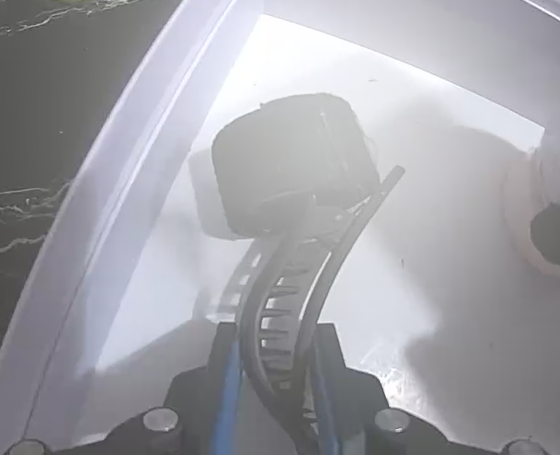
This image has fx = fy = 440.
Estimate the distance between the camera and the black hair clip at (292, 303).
~0.119 m
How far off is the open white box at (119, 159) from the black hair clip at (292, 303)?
~0.059 m
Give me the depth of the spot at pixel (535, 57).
~0.134 m
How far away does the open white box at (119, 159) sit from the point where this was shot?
~0.101 m
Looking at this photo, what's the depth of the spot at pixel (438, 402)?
~0.133 m
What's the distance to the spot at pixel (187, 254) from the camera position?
~0.139 m
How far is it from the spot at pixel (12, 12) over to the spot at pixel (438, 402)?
~0.247 m
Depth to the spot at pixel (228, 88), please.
~0.156 m
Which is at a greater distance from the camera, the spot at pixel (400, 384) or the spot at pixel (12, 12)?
The spot at pixel (12, 12)
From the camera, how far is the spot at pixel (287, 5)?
~0.159 m
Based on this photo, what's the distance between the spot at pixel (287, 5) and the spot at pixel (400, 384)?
~0.146 m
